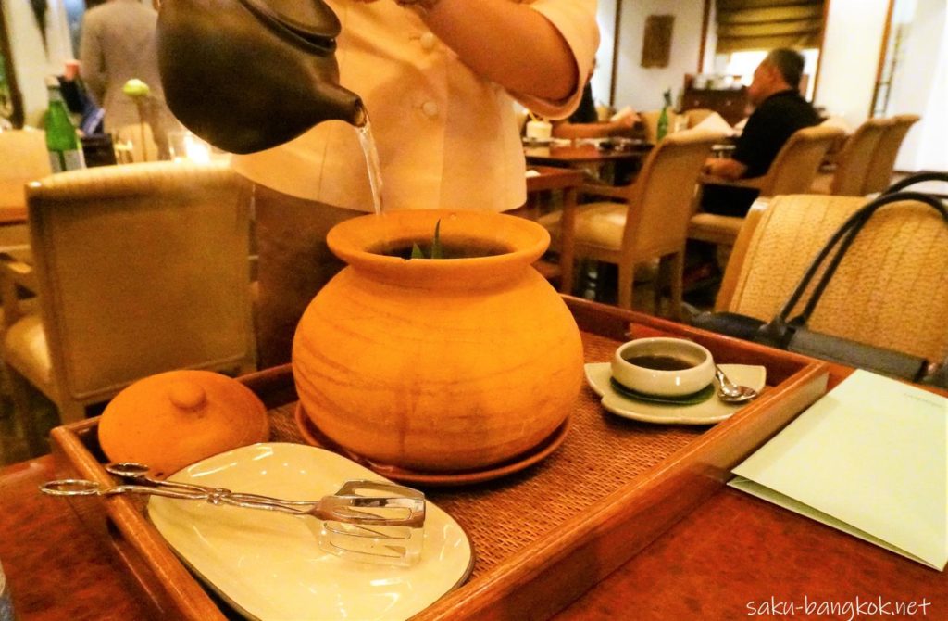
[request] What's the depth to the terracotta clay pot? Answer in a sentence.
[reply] The camera is separated from the terracotta clay pot by 59.6 cm.
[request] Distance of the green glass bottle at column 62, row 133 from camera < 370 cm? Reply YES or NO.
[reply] YES
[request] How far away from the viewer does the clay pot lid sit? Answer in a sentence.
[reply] The distance from the camera to the clay pot lid is 64.4 cm.
